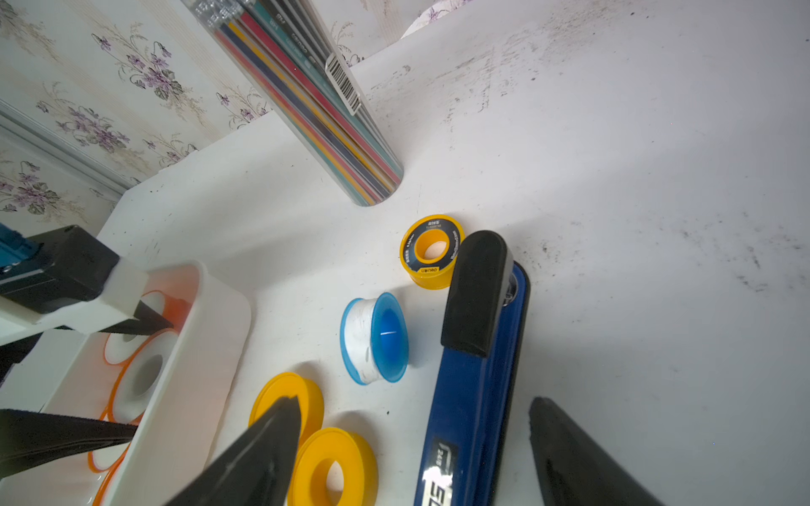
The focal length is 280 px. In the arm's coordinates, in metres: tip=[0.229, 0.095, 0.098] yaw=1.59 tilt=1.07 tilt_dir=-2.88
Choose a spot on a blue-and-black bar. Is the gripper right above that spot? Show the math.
Blue-and-black bar: at (474, 372)
Going straight down, the gripper lands at: (452, 422)
Offset right in the picture ≈ 0.013 m
Offset up in the picture ≈ 0.019 m
Picture right, in the arm's axes = (cos(yaw), sin(yaw)) = (cos(1.59), sin(1.59)) = (-0.019, 1.000)
Picture up, in the arm's axes = (-sin(yaw), cos(yaw)) = (-1.000, -0.019)
Move = offset right × picture right + offset up × picture up = 0.013 × (-0.019, 1.000) + 0.019 × (-1.000, -0.019) = (-0.019, 0.013) m
New position = tip + move = (0.229, 0.095) + (-0.019, 0.013) = (0.210, 0.108) m
Length of the move = √((-0.019)² + 0.013²) = 0.023 m
Lined up (within 0.02 m)? 0.023 ≥ 0.02, so no
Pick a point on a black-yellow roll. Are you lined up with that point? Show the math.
Black-yellow roll: at (432, 251)
Going straight down, the gripper lands at: (452, 422)
Offset right in the picture ≈ -0.017 m
Offset up in the picture ≈ 0.111 m
Picture right, in the arm's axes = (cos(yaw), sin(yaw)) = (cos(1.59), sin(1.59)) = (-0.019, 1.000)
Picture up, in the arm's axes = (-sin(yaw), cos(yaw)) = (-1.000, -0.019)
Move = offset right × picture right + offset up × picture up = -0.017 × (-0.019, 1.000) + 0.111 × (-1.000, -0.019) = (-0.111, -0.019) m
New position = tip + move = (0.229, 0.095) + (-0.111, -0.019) = (0.118, 0.076) m
Length of the move = √((-0.111)² + (-0.019)²) = 0.113 m
Lined up (within 0.02 m)? 0.113 ≥ 0.02, so no
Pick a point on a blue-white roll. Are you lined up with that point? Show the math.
Blue-white roll: at (373, 337)
Going straight down, the gripper lands at: (452, 422)
Offset right in the picture ≈ -0.044 m
Offset up in the picture ≈ 0.041 m
Picture right, in the arm's axes = (cos(yaw), sin(yaw)) = (cos(1.59), sin(1.59)) = (-0.019, 1.000)
Picture up, in the arm's axes = (-sin(yaw), cos(yaw)) = (-1.000, -0.019)
Move = offset right × picture right + offset up × picture up = -0.044 × (-0.019, 1.000) + 0.041 × (-1.000, -0.019) = (-0.040, -0.045) m
New position = tip + move = (0.229, 0.095) + (-0.040, -0.045) = (0.189, 0.050) m
Length of the move = √((-0.040)² + (-0.045)²) = 0.060 m
Lined up (within 0.02 m)? 0.060 ≥ 0.02, so no
